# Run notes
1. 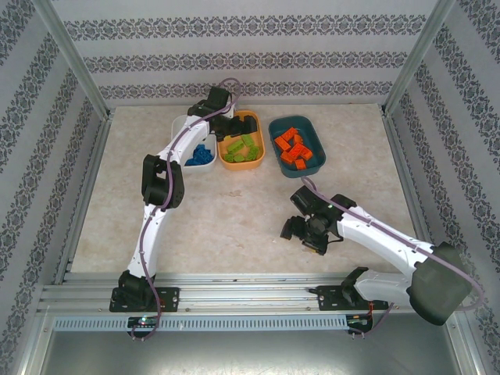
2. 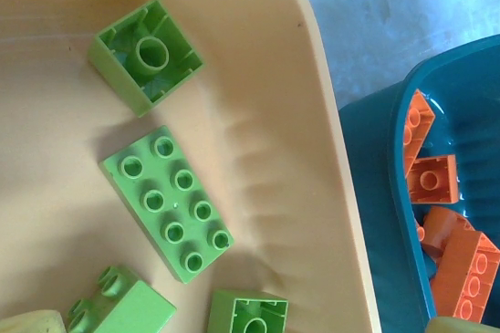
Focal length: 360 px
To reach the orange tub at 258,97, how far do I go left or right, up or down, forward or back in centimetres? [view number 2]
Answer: 0.5 to the right; 4.4 up; 9.0 forward
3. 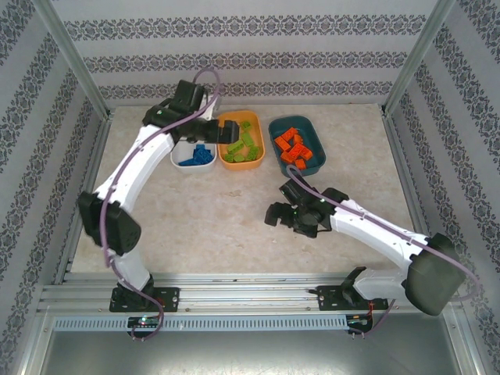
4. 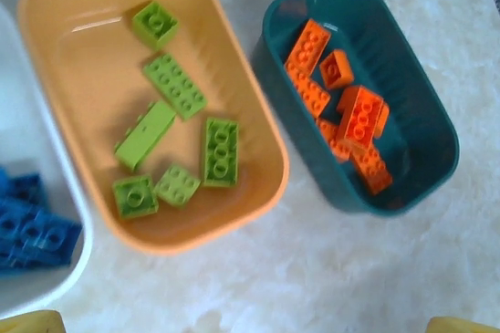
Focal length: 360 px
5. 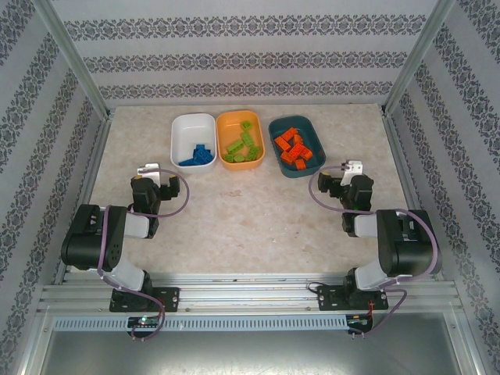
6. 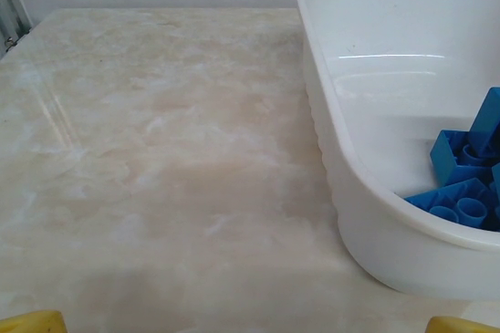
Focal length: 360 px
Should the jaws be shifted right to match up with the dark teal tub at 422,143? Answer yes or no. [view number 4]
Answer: yes
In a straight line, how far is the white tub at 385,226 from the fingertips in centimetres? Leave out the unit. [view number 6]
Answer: 7.0
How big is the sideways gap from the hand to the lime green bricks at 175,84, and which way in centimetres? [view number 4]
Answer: 6.8 to the left
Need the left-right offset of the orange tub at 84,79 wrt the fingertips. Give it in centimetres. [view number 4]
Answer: 14.9 to the left
